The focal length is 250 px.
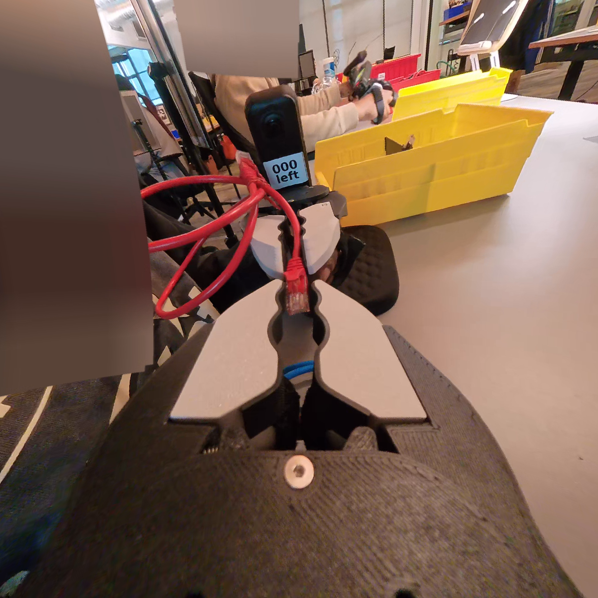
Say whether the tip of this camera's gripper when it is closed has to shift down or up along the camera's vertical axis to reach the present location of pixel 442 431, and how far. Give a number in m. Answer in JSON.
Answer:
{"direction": "down", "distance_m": 0.041}

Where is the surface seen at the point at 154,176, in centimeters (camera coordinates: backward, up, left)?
(-201.9, 98.4, 116.2)

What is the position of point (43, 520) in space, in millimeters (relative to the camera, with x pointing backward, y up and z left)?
(-139, -123, 142)

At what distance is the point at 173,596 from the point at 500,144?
0.479m

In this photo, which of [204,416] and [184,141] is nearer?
[204,416]

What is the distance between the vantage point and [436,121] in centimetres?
48.1

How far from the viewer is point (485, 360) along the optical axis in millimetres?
210

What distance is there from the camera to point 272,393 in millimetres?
70

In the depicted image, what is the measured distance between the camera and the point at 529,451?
0.526ft

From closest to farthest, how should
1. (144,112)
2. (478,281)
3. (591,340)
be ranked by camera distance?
(591,340), (478,281), (144,112)

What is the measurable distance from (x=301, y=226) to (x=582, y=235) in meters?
0.348

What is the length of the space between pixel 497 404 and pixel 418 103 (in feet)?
2.841

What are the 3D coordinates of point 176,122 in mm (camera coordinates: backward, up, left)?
(-603, 423, 295)

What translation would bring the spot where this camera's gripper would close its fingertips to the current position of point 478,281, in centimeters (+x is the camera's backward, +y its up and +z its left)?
(-13.0, 1.1, -19.7)

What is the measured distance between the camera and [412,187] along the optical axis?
0.366 m

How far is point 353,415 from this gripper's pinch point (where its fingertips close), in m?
0.089

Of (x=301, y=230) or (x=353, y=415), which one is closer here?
(x=353, y=415)

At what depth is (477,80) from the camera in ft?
2.201

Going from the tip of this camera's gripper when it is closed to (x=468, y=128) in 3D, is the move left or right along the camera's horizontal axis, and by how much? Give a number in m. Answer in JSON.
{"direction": "right", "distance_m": 0.311}

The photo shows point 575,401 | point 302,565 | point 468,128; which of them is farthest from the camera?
point 468,128

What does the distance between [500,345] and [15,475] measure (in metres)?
0.340

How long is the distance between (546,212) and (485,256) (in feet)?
0.434

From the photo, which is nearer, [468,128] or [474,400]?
[474,400]

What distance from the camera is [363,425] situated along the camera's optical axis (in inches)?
2.54

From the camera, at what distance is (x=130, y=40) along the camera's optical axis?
12.881 feet

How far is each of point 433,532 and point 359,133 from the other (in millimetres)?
577

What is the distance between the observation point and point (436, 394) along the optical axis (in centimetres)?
7.0
